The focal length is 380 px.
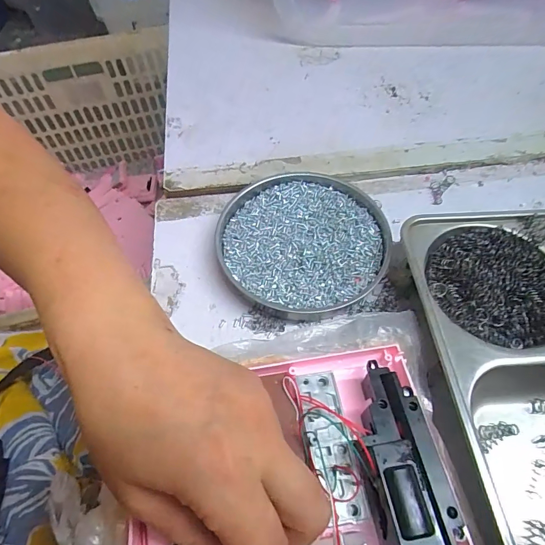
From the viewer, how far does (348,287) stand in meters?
0.290

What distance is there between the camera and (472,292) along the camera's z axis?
26.1 centimetres

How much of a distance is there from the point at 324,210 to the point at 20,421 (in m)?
0.292

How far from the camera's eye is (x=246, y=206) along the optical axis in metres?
0.335

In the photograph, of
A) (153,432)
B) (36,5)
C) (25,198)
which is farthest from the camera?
(36,5)

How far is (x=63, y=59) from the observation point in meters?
1.030

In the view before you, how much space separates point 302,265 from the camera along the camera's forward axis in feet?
1.033

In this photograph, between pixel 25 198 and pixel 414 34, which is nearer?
pixel 25 198

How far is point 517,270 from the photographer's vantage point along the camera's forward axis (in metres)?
0.269

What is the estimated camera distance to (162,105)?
4.022 ft

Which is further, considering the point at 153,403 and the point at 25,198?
the point at 25,198

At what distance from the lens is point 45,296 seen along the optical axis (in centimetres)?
18.5

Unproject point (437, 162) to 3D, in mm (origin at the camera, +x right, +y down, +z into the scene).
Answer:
(162, -108, 375)

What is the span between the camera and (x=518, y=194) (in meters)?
0.359

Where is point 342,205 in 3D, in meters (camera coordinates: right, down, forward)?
(0.061, -0.058, 0.333)

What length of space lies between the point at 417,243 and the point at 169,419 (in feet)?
0.689

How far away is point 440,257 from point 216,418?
0.669ft

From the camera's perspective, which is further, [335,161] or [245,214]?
[335,161]

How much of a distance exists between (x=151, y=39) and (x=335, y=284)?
107.0 cm

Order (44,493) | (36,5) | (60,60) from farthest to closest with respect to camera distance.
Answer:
(36,5), (60,60), (44,493)

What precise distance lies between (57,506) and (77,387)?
8.2 centimetres

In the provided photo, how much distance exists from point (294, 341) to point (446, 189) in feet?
0.726

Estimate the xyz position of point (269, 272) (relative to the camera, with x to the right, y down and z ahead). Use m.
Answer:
(-0.003, 0.000, 0.303)
